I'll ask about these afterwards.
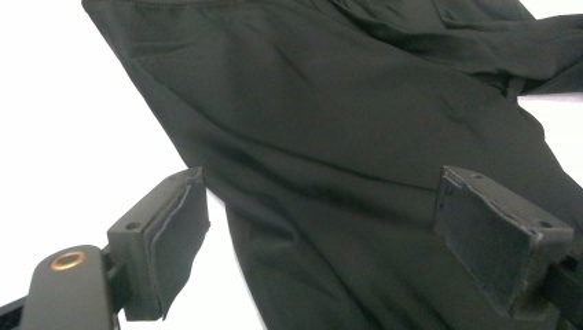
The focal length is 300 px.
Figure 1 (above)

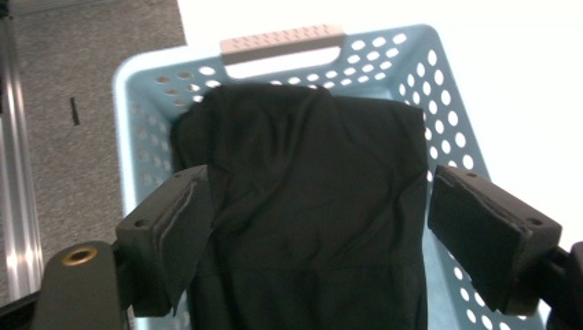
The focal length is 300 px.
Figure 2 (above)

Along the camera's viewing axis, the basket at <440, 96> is 0.201 m out.
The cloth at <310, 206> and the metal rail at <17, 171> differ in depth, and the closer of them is the cloth.
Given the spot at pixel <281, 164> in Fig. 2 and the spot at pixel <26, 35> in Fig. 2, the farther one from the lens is the spot at pixel <26, 35> in Fig. 2.
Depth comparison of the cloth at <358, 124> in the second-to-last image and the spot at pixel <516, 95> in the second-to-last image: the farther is the spot at pixel <516, 95> in the second-to-last image.
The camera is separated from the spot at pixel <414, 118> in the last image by 0.227 m.
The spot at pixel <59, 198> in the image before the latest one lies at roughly 0.127 m from the camera.
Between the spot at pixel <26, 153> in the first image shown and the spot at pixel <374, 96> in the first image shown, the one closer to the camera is the spot at pixel <26, 153> in the first image shown.
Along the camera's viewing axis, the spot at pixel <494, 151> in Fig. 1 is 0.180 m out.
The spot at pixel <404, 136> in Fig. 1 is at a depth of 0.176 m.
